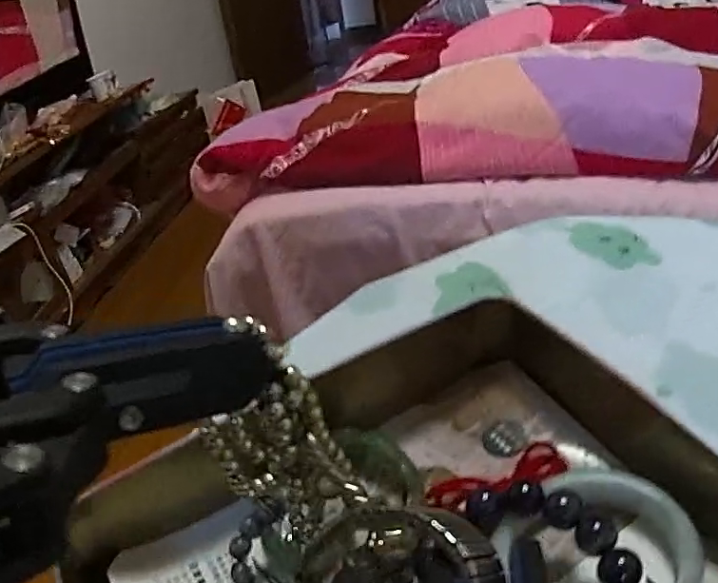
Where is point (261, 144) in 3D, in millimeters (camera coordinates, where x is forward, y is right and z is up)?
(892, -158, 233)

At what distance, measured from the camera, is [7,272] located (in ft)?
4.682

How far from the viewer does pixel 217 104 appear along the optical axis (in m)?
2.827

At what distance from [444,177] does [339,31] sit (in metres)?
4.084

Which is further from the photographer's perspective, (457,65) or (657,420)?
(457,65)

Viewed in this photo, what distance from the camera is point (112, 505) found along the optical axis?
187mm

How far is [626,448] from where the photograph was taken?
19.3cm

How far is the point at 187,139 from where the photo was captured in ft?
7.356

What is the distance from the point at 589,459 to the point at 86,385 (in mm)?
181

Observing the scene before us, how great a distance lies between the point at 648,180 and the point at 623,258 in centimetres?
48.0

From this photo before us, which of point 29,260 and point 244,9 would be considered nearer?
point 29,260

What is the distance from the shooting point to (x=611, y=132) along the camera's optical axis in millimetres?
717

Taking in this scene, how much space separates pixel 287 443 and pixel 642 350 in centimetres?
18.6

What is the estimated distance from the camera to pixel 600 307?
28.2 cm

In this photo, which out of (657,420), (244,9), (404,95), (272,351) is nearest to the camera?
(272,351)

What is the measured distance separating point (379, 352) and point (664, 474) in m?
0.114

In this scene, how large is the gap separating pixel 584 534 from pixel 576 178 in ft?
2.170

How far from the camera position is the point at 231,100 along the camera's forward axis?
2.952 metres

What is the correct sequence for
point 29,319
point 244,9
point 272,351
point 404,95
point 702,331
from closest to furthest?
point 272,351 → point 702,331 → point 404,95 → point 29,319 → point 244,9

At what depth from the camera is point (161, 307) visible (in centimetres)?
163.9

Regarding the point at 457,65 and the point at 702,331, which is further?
the point at 457,65

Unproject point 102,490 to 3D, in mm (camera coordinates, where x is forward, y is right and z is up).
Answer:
(181, -92, -63)

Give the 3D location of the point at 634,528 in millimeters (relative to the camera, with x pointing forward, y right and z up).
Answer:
(178, 97, -83)
